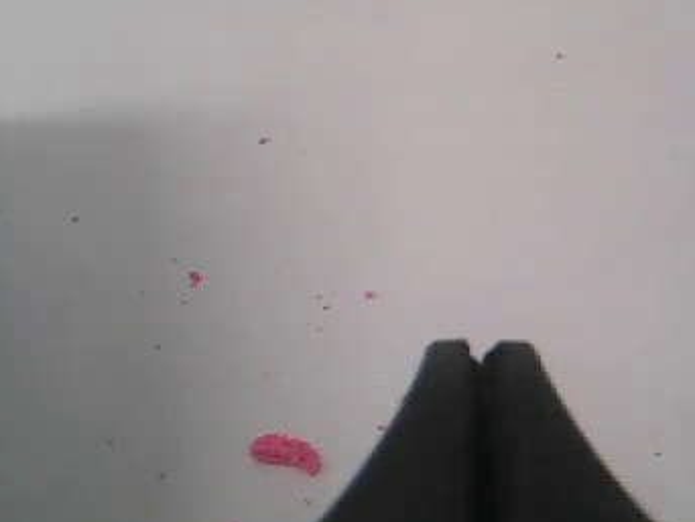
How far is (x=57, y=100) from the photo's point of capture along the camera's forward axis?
59.0 centimetres

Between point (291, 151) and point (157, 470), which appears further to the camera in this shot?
point (291, 151)

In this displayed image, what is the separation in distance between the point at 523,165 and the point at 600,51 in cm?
13.9

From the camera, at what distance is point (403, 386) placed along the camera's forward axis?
14.80 inches

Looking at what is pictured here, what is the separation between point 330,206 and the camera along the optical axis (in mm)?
476

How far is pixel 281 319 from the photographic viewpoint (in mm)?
414

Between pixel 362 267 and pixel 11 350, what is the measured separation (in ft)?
0.460

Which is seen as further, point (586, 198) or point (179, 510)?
point (586, 198)

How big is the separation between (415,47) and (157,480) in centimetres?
34.1

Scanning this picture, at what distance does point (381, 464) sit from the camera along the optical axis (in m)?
0.090

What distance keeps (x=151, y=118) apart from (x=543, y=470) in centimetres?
50.0

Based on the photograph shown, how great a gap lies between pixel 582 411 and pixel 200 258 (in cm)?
18.4

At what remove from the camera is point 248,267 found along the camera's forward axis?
0.444 meters

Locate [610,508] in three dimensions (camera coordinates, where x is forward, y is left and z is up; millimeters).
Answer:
(81, -21, -20)

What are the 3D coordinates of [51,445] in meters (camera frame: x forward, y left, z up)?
(0.374, 0.101, -0.063)

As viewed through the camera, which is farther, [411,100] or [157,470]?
[411,100]

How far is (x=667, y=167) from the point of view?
476mm

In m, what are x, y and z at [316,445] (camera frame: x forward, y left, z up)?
(0.358, 0.010, -0.063)

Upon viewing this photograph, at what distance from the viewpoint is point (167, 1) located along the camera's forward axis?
2.300ft

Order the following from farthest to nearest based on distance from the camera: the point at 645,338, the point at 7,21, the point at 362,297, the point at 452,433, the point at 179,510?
the point at 7,21 → the point at 362,297 → the point at 645,338 → the point at 179,510 → the point at 452,433

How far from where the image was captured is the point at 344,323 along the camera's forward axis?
407 mm

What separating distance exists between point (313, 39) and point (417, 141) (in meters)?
0.149

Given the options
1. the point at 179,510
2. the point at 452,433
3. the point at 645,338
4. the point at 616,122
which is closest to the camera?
the point at 452,433
